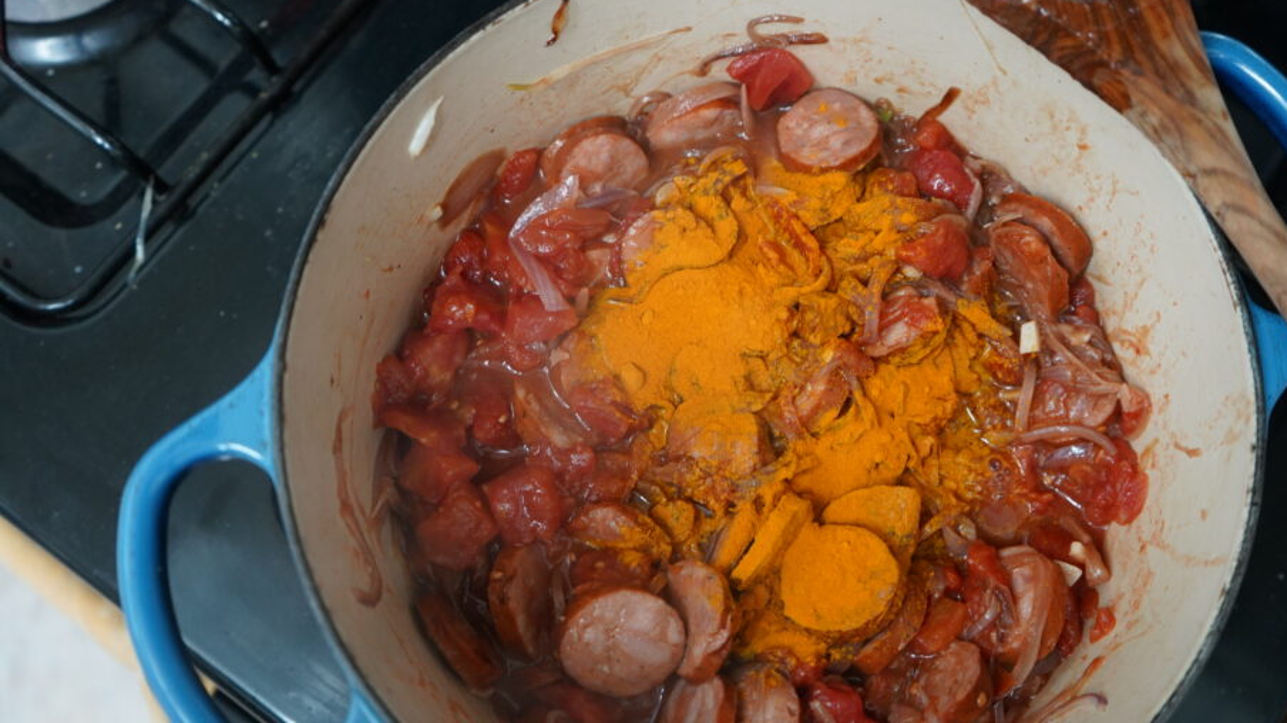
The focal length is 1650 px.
Prompt: is the sliced sausage @ (620, 641) thinner than 0.047 m across
1: Yes 2: No
Response: 1

Prompt: the turmeric powder @ (795, 389) how wide
1: 0.047 m 2: 0.096 m 3: 0.194 m 4: 0.023 m
Response: 2

Prompt: Determine whether the tomato chunk @ (772, 76) is wider than 0.04 m.
1: No 2: Yes
Response: 1

Prompt: i wonder if the chopped tomato @ (1102, 484) is wider than 0.05 m
1: No 2: Yes
Response: 1

